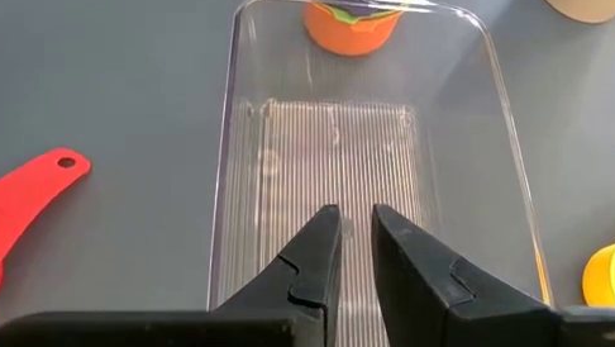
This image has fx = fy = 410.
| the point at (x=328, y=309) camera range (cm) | 6.9 |
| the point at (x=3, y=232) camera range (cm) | 24.7 |
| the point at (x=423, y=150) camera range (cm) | 32.2 |
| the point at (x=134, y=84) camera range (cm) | 31.8 |
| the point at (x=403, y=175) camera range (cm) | 31.1 |
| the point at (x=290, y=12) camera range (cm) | 24.8 |
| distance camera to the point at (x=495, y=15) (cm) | 38.6 |
